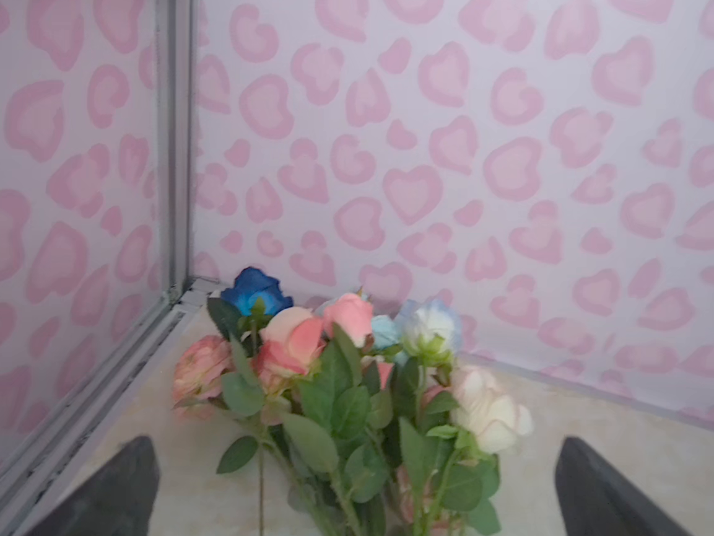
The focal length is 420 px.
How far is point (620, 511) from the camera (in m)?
0.072
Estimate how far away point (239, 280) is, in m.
0.436
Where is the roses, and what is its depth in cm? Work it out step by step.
Pixel: (340, 405)
Edges: (290, 493), (454, 317)
Apparent size = sqrt((454 - 290)^2 + (493 - 317)^2) = 241 px
Actual size: about 22.5 cm
Depth = focal length * actual size / apparent size = 420 * 22.5 / 241 = 39.2 cm
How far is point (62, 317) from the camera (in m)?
0.421
